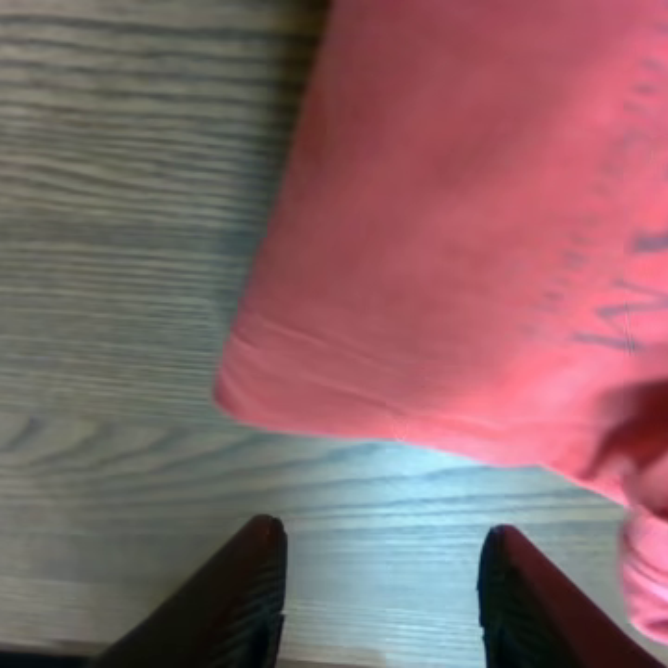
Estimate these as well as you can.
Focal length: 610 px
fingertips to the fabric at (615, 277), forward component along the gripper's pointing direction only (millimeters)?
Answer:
60 mm
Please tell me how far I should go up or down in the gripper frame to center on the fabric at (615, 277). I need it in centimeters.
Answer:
2.3 cm up
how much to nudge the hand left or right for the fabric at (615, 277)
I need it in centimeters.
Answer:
5.3 cm to the right
